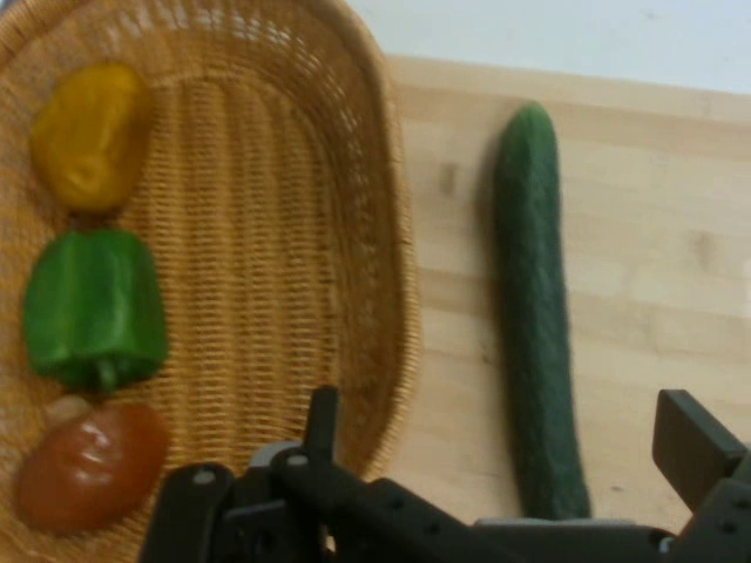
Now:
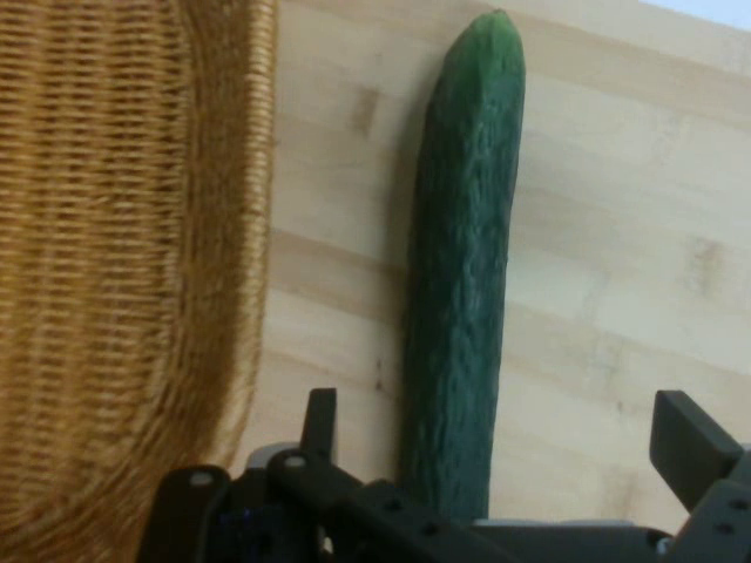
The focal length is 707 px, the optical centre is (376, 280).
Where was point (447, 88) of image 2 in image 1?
[505, 155]
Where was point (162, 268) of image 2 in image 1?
[328, 298]
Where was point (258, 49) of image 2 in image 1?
[395, 148]
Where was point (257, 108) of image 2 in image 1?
[400, 182]
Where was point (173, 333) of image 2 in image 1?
[341, 341]
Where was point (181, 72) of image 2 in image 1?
[322, 171]
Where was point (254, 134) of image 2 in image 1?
[398, 196]
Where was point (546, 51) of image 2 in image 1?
[566, 122]
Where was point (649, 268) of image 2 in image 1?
[663, 256]
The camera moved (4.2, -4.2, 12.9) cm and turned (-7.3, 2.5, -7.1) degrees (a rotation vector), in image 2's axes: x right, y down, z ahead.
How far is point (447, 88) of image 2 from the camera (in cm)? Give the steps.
Same point in image 1: (505, 155)
Lens distortion: small
Without the rotation = (505, 155) rotated by (7.3, -2.5, 7.1) degrees = (497, 77)
Shift in x = 497 - 447 = 50 px
Pixels from centre = 497 - 376 = 121 px
Depth = (focal length * move right - pixels from centre * move ahead) / shift = (707 * 4.2 - 121 * 12.9) / 50 = (2969.4 - 1560.9) / 50 = 1408.5 / 50 = 28.2 cm
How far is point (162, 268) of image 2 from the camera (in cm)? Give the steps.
Same point in image 1: (328, 298)
Lens distortion: small
Without the rotation = (328, 298) rotated by (7.3, -2.5, 7.1) degrees = (300, 200)
Shift in x = 300 - 162 = 138 px
Pixels from centre = 300 - 376 = -76 px
Depth = (focal length * move right - pixels from centre * move ahead) / shift = (707 * 4.2 - (-76) * 12.9) / 138 = (2969.4 - (-980.4)) / 138 = 3949.8 / 138 = 28.6 cm
